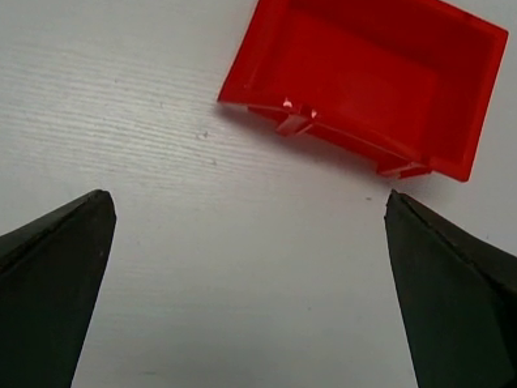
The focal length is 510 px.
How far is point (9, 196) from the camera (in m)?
0.365
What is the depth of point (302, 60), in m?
0.420
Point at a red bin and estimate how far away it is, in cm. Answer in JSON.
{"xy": [362, 67], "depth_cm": 42.9}
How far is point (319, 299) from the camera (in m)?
0.396
